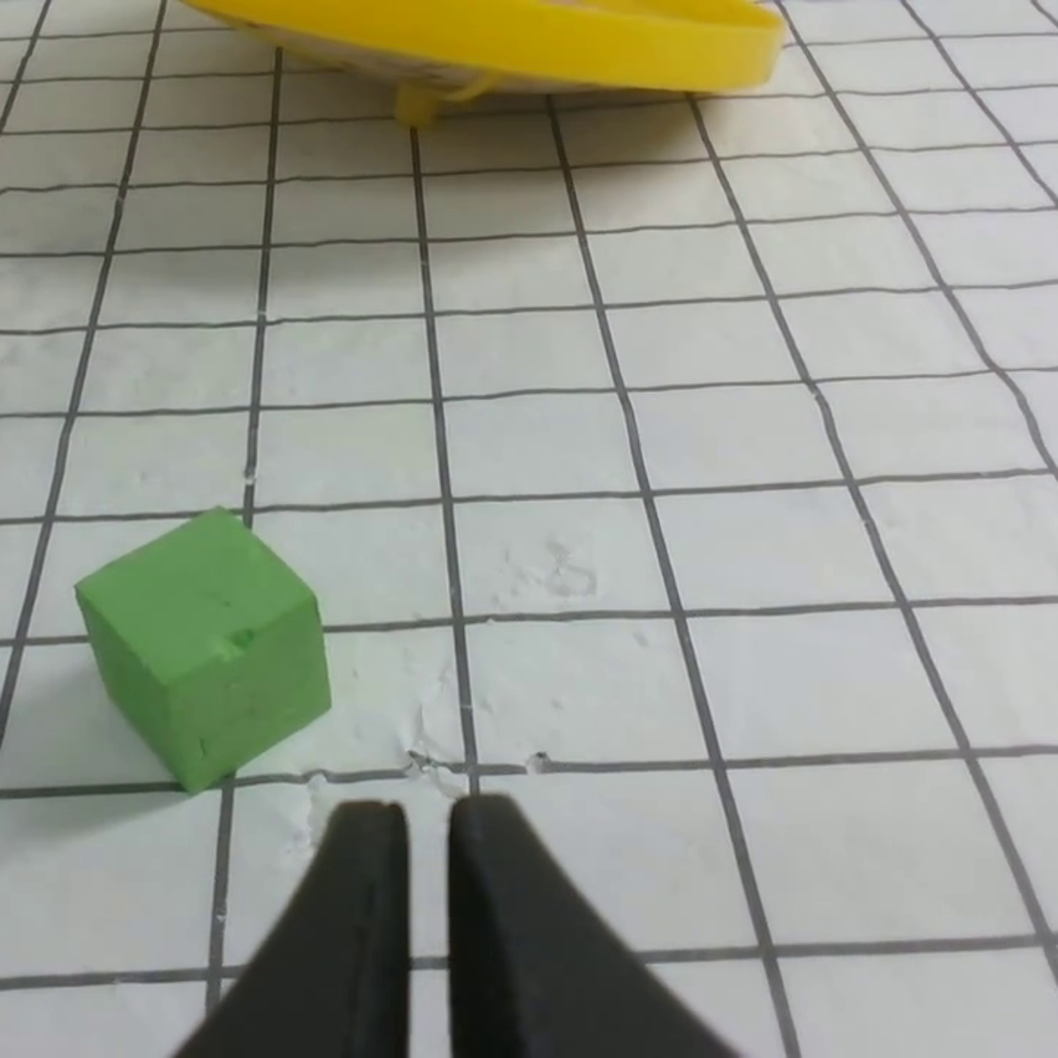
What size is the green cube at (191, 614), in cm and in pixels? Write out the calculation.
Physical size ≈ 4.6 cm
Edges: (147, 545), (274, 742)
Size in pixels = √((274 - 147)² + (742 - 545)²) = 234 px
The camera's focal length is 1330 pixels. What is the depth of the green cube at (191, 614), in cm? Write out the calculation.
Depth = focal length × physical size / size in pixels = 1330 × 4.6 / 234 = 26.1 cm
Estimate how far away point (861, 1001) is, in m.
0.224
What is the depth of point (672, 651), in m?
0.281
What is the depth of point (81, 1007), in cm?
23.0
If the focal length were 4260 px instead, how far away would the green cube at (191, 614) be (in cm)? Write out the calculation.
Depth = focal length × physical size / size in pixels = 4260 × 4.6 / 234 = 83.7 cm
